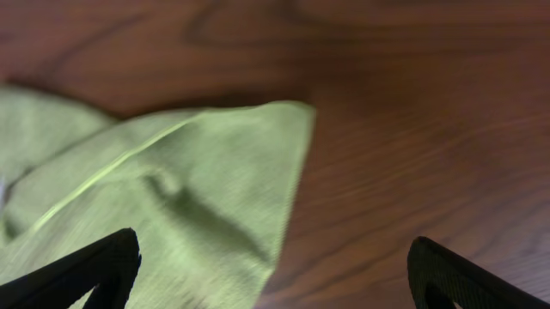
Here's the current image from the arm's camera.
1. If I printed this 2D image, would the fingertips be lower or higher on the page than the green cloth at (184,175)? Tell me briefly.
The fingertips are lower in the 2D image.
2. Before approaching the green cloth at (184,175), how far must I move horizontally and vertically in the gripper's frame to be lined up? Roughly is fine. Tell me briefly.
Move the gripper 8 cm left and 5 cm down.
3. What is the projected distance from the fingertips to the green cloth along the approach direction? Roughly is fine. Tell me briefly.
Approx. 15 cm.
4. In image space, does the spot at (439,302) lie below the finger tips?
Yes.
